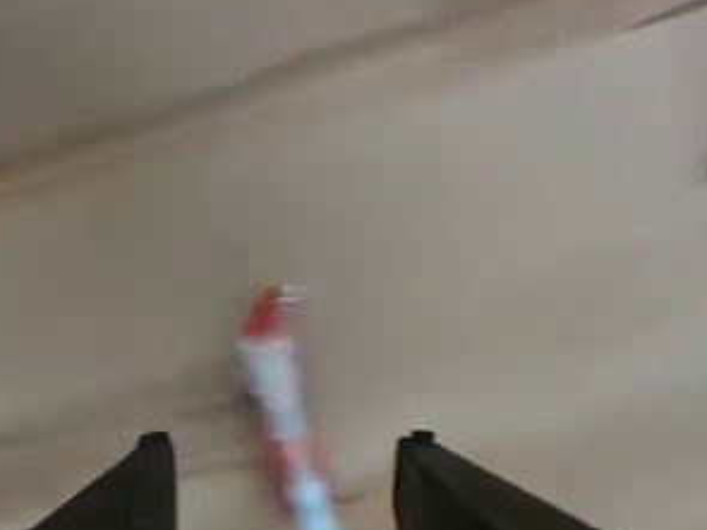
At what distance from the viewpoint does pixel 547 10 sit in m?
0.208

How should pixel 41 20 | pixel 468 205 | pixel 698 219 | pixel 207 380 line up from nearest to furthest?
pixel 41 20, pixel 207 380, pixel 468 205, pixel 698 219

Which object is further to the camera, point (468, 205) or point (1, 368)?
point (468, 205)

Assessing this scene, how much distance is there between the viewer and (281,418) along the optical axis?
0.641ft

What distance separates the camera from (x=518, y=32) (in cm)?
20.6

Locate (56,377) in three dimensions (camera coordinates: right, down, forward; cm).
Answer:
(-6.9, 2.6, 17.2)

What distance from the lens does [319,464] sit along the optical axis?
0.660ft

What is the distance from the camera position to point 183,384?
18.4 cm

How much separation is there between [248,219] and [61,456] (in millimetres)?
73

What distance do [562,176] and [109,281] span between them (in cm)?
12.0

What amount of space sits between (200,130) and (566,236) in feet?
0.337

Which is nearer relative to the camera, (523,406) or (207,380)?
(207,380)

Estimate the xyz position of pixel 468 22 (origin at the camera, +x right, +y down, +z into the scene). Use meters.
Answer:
(0.027, -0.058, 0.201)

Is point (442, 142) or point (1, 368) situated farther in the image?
point (442, 142)

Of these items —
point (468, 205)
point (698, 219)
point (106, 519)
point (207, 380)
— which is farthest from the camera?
point (698, 219)

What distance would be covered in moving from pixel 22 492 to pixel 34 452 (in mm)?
11

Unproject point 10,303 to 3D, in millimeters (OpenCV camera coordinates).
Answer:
(-77, 8, 166)

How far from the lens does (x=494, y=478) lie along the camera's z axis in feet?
0.304

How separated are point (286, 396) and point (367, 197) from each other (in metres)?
0.053

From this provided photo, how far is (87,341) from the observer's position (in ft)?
0.570

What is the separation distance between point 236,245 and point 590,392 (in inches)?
4.42

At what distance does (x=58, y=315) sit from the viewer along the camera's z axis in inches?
6.71

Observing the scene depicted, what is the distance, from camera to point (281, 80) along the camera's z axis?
184 millimetres
